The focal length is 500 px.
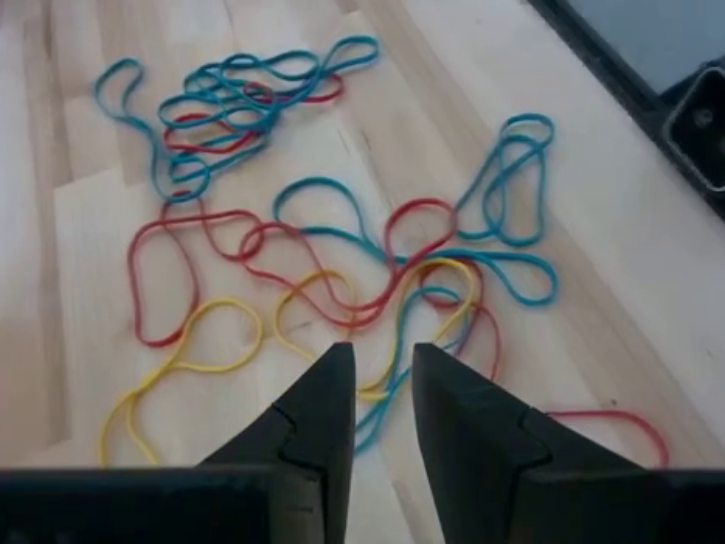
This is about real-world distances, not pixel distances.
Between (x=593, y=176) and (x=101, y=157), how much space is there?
280 millimetres

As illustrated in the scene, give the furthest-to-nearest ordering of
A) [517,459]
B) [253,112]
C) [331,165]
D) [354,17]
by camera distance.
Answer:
[354,17] → [253,112] → [331,165] → [517,459]

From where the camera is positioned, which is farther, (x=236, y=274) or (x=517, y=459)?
(x=236, y=274)

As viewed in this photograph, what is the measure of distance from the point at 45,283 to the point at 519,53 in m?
0.300

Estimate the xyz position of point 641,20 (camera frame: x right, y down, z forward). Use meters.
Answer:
(0.166, -0.149, 0.306)

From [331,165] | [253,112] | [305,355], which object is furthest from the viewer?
[253,112]

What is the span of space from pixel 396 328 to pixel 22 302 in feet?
0.654

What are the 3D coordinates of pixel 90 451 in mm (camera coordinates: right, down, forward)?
(-122, 81, 218)

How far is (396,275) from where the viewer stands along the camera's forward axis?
24.2cm

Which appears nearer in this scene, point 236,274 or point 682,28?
point 236,274

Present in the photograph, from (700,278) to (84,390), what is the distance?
0.944 ft

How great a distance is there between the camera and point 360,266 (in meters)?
0.248

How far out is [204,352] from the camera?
9.26 inches

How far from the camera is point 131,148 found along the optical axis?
301mm

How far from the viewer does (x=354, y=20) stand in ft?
1.092

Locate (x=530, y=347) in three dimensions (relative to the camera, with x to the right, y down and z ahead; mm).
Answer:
(73, 33, 222)

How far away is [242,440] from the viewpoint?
0.064 meters

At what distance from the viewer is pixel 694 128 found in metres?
0.234

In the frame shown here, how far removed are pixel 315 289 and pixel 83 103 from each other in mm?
218

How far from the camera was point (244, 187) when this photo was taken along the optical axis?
0.278 metres

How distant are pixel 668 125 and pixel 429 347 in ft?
0.697

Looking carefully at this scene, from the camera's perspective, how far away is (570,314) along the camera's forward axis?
0.227 m

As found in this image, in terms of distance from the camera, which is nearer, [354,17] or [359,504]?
[359,504]
